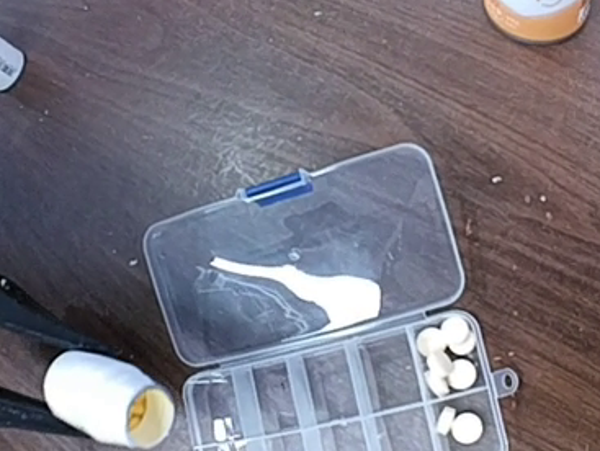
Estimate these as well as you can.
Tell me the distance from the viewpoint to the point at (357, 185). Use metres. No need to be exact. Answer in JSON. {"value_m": 0.25}
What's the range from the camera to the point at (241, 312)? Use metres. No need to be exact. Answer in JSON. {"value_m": 0.25}
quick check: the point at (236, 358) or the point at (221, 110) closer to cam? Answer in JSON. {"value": "point at (236, 358)"}
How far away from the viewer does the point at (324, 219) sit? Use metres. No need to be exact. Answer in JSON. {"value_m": 0.25}
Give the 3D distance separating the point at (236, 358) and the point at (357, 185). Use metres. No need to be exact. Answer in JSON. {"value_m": 0.10}
